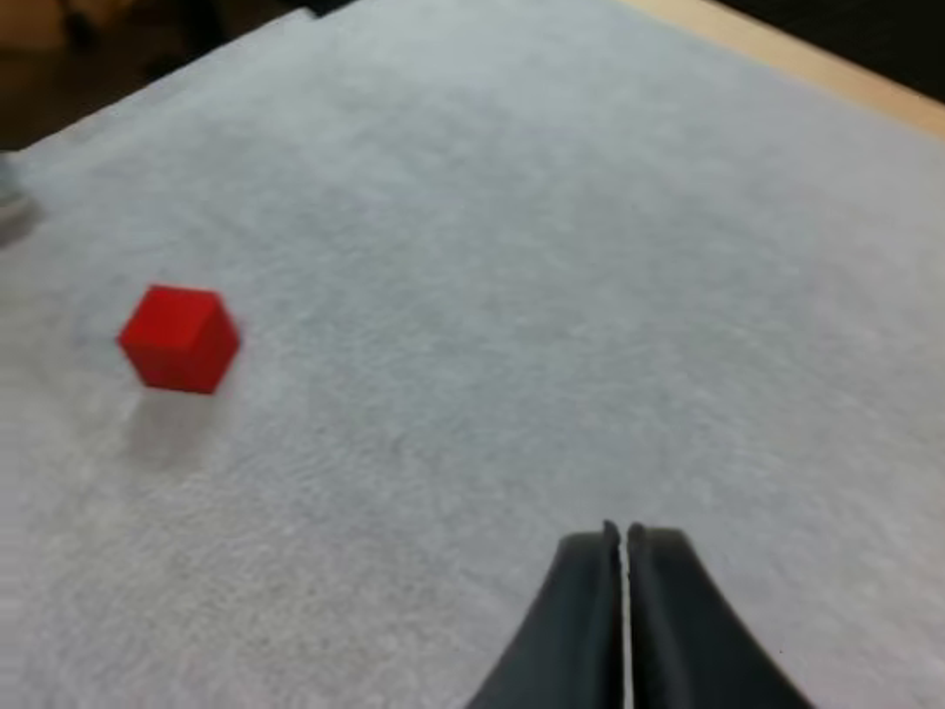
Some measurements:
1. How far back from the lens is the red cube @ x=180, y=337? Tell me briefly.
Its depth is about 53.3 centimetres.
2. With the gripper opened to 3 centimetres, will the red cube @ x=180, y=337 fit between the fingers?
no
